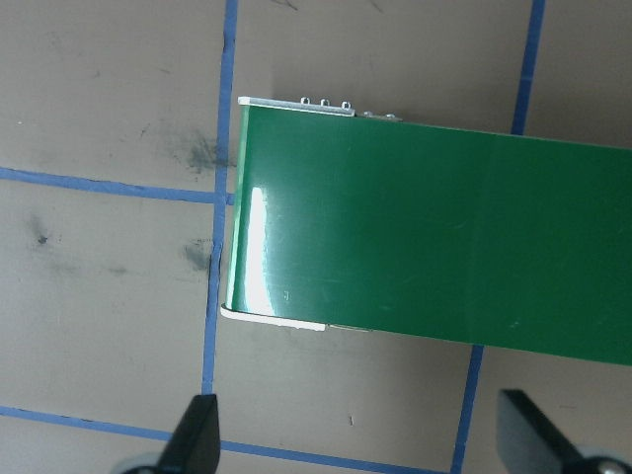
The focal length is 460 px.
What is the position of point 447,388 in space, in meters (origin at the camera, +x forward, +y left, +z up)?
(0.412, -0.114, -0.140)

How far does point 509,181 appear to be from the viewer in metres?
0.313

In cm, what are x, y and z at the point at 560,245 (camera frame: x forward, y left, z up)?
(31.7, -16.6, -0.8)

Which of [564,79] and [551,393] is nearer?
[564,79]

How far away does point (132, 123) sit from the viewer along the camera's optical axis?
15.53 inches

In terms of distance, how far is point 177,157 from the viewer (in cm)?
39.6

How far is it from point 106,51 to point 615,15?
1.351 ft

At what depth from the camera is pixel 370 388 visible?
0.418 m

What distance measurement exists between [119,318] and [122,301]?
0.056 ft

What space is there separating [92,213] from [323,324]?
0.237 meters

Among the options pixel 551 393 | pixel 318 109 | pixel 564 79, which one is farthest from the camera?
pixel 551 393

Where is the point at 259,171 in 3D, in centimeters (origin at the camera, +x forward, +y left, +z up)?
(32.3, 4.4, 4.4)

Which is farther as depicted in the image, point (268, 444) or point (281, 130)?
point (268, 444)

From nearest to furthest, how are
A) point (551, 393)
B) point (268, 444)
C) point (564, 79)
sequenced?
point (564, 79) → point (551, 393) → point (268, 444)

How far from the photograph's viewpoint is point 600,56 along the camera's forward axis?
356mm

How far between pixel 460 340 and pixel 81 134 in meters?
0.358

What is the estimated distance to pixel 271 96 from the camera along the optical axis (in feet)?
1.251

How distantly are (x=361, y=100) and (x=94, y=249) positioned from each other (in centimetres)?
27.4

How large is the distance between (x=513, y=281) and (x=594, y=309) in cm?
6.1

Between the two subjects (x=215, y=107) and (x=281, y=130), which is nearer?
(x=281, y=130)

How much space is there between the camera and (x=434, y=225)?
1.054 ft

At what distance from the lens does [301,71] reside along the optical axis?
37.6 centimetres

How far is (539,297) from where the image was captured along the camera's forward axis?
0.323m
